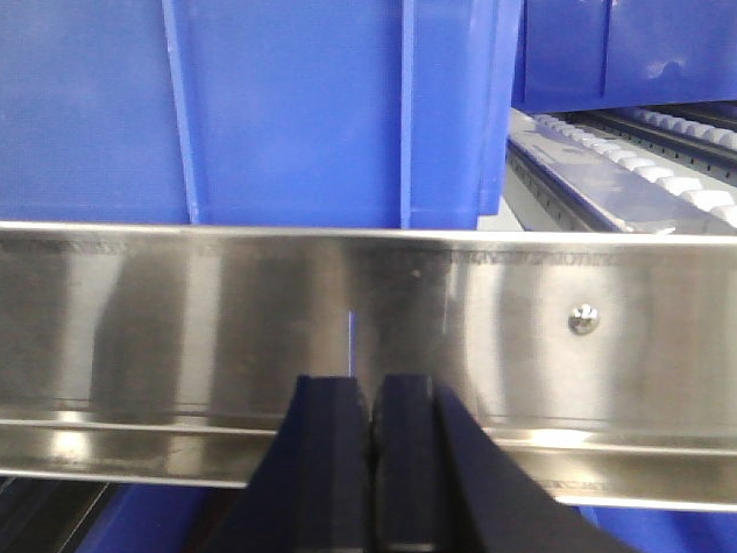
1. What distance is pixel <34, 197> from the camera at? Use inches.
8.4
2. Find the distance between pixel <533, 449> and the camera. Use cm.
20.8
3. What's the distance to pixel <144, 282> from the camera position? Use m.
0.203
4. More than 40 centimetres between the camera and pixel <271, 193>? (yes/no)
no
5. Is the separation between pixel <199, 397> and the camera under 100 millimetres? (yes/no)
no
